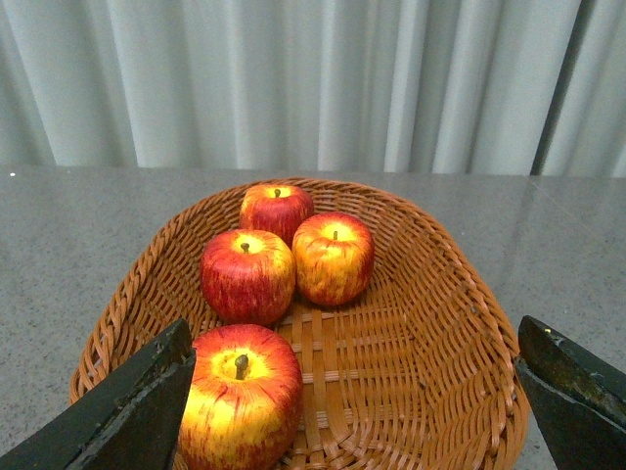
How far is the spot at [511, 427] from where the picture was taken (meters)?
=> 0.170 meters
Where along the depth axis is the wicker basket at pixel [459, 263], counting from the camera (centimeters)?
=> 27.9 centimeters
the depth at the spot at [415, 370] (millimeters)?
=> 262 millimeters
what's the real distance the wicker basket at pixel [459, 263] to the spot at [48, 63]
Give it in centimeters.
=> 62.7 centimeters
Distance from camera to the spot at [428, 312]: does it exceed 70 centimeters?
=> No
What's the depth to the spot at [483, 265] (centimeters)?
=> 40.1 centimeters
